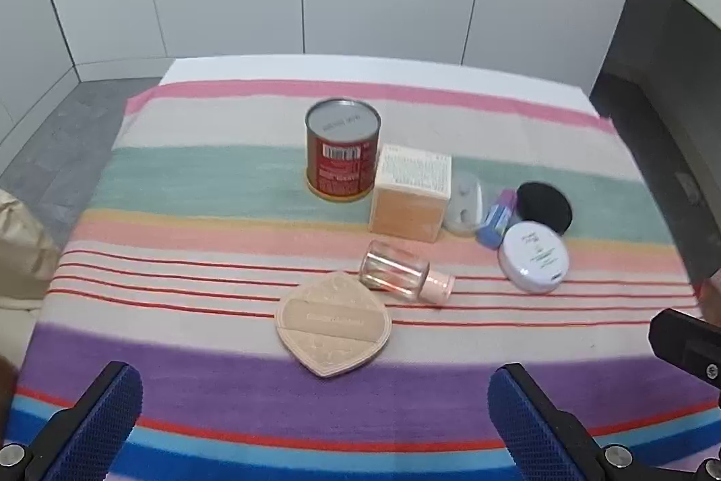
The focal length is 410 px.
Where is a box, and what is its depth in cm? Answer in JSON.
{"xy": [411, 193], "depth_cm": 26.5}
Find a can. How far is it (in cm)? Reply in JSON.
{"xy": [341, 157], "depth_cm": 28.9}
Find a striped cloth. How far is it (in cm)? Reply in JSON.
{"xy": [248, 392], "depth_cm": 23.6}
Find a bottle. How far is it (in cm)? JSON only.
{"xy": [394, 270], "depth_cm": 26.3}
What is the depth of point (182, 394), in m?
0.234
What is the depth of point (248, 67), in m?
0.452
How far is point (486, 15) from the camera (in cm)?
93.1
